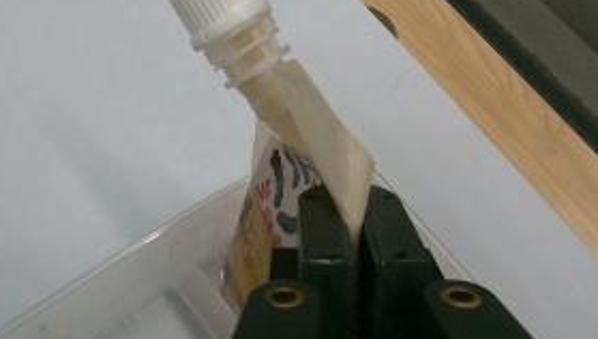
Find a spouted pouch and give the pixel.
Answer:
(301, 155)

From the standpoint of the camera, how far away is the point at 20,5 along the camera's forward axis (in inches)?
10.65

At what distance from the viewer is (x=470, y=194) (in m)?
0.28

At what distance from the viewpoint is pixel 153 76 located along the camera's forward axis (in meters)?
0.27

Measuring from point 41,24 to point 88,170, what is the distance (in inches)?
3.81

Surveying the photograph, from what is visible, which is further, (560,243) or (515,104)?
(515,104)

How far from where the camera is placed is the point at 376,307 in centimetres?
7.7

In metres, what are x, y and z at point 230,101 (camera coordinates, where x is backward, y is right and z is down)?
(-0.273, -0.040, -0.039)

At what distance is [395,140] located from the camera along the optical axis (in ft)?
0.94

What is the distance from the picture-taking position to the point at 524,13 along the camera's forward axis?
1.35m

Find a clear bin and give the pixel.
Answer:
[80,307]

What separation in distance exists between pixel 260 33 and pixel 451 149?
8.77 inches

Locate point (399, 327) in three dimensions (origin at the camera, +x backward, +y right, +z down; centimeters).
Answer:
(-7.7, 1.7, 2.7)

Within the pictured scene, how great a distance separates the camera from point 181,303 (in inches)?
8.47

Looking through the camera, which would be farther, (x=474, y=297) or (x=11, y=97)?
(x=11, y=97)

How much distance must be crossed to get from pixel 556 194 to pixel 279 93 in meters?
0.29

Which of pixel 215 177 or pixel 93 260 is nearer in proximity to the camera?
pixel 93 260

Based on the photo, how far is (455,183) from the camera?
283 millimetres

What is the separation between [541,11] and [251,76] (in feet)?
5.01
